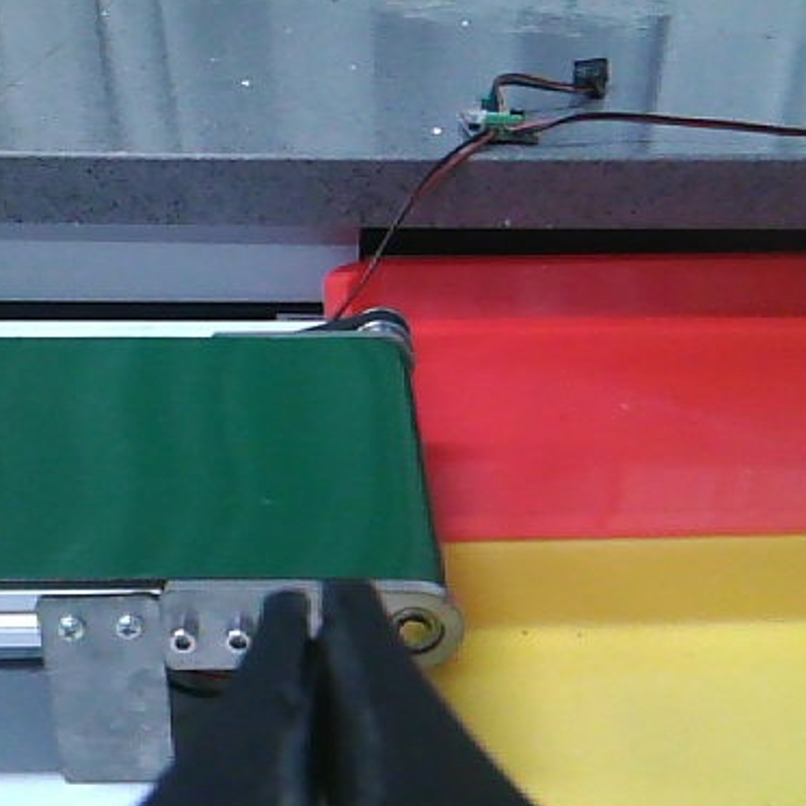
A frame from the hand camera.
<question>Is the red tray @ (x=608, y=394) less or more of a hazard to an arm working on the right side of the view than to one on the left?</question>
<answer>more</answer>
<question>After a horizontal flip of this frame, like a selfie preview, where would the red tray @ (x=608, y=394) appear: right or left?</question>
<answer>left</answer>
